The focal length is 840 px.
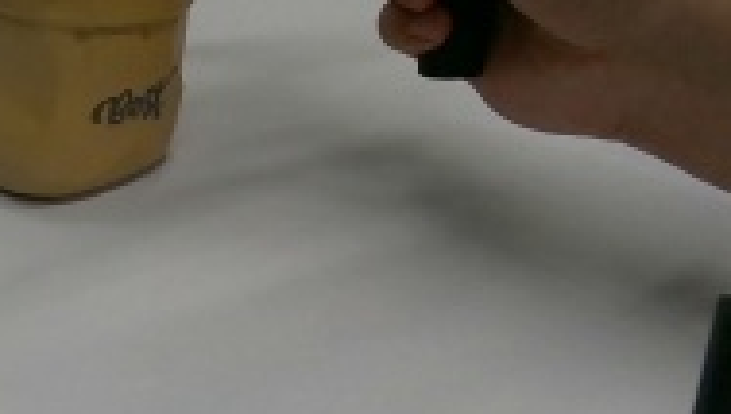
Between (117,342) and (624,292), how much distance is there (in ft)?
0.58

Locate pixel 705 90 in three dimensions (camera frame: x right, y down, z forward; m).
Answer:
(0.099, -0.034, 0.281)

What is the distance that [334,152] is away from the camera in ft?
1.15

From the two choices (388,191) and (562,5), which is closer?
(562,5)

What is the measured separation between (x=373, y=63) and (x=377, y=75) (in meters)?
0.02

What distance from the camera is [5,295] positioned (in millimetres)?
222

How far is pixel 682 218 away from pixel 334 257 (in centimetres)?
16.2

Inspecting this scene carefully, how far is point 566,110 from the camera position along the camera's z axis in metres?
0.30

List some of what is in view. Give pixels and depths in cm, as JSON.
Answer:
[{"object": "pot", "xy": [67, 56], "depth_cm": 24.4}]

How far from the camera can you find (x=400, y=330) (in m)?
0.26

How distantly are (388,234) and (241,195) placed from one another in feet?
0.18

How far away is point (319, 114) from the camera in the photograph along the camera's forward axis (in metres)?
0.38

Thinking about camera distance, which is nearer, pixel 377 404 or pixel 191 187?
pixel 377 404

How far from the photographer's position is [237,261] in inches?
10.50

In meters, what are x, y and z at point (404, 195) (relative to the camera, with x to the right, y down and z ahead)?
(0.013, -0.004, 0.333)

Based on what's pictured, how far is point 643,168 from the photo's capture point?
41.1 cm

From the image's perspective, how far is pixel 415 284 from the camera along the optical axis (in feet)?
0.92

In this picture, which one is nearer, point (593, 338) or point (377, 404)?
point (377, 404)
